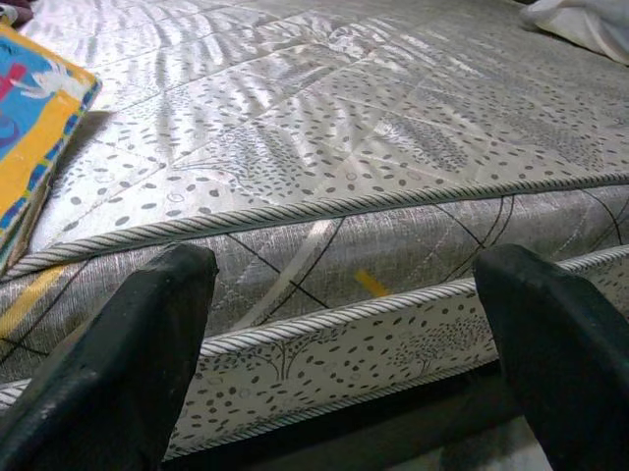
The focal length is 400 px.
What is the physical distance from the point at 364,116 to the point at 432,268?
172mm

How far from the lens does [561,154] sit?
36.7 centimetres

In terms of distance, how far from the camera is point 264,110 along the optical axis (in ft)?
1.198

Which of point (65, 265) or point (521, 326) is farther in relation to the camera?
point (65, 265)

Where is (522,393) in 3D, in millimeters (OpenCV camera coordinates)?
(43, 34, 83)

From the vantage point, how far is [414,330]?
303 millimetres

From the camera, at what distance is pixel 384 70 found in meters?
0.506

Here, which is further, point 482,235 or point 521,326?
point 482,235

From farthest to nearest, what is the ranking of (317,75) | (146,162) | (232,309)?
(317,75) > (146,162) > (232,309)

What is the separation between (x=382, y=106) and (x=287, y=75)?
120 millimetres

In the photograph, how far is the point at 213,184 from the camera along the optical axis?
0.857 ft

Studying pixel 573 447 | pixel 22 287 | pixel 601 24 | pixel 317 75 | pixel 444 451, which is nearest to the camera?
pixel 573 447

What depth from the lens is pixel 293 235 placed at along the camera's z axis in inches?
9.46

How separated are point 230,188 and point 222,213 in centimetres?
2.9

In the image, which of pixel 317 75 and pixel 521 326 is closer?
pixel 521 326

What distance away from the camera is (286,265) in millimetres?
238

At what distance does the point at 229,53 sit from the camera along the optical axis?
1.600 ft

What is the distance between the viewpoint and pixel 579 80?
58.9cm

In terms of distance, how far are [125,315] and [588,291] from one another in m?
0.080

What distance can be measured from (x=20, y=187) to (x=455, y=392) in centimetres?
41.9

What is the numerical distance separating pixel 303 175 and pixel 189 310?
21.1 cm

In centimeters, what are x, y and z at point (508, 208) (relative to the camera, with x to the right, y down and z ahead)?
(14.3, -1.8, 29.6)

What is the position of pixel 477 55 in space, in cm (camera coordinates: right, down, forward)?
(25.3, -27.8, 62.6)
